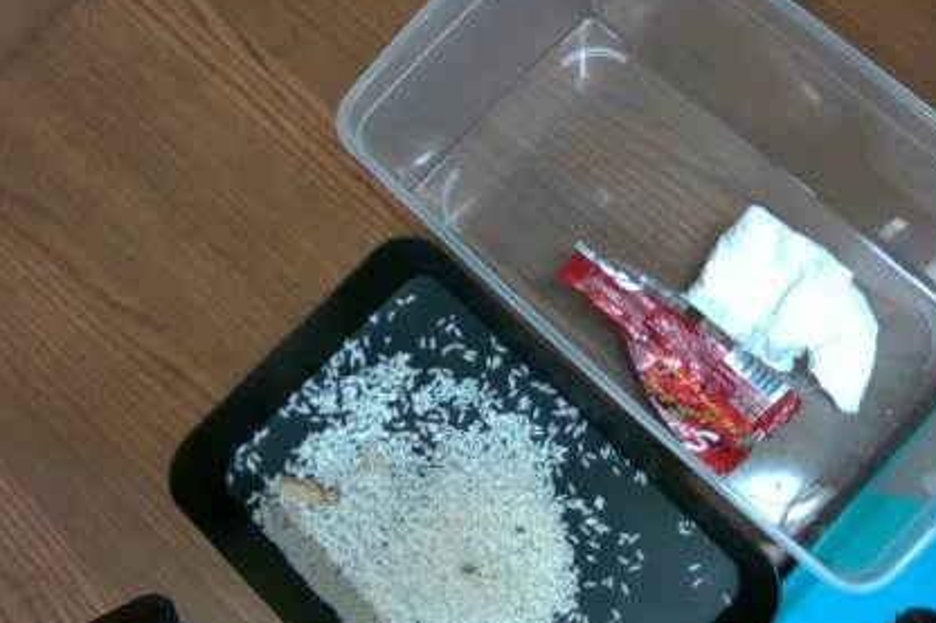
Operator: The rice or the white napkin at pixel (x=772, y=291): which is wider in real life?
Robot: The rice.
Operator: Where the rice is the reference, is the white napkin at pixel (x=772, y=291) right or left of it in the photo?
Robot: Right.
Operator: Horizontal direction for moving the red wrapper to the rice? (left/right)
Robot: Left.
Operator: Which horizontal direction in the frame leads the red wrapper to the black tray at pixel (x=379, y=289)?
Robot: Left.
